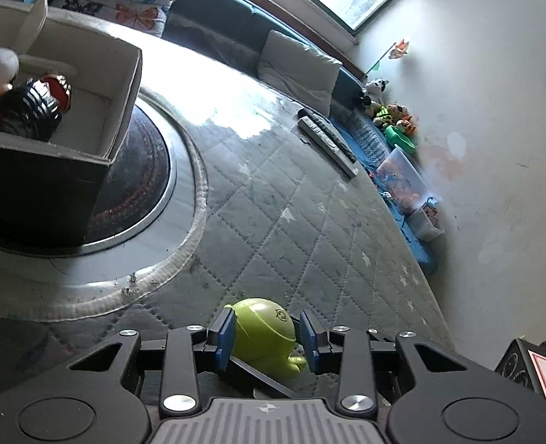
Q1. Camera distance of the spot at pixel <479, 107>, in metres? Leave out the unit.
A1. 1.694

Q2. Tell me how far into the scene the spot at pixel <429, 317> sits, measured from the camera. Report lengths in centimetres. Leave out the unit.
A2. 45.5

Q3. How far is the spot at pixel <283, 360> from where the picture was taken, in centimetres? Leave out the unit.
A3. 15.9

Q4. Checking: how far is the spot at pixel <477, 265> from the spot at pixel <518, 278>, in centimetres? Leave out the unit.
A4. 30.6

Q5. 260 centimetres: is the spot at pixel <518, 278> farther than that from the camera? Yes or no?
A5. no

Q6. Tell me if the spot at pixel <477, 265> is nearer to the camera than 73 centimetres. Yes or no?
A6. no

